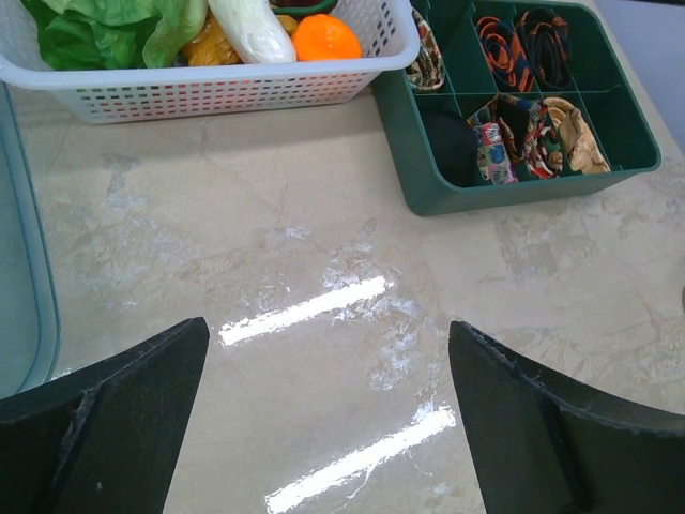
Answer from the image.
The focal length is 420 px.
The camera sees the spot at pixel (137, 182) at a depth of 38.3 cm.
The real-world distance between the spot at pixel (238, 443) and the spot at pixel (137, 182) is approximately 25.0 cm.
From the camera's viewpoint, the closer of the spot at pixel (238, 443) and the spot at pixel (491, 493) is the spot at pixel (491, 493).
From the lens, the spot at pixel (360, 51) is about 43.6 cm away.
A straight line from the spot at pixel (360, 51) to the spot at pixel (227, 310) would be 29.6 cm long.
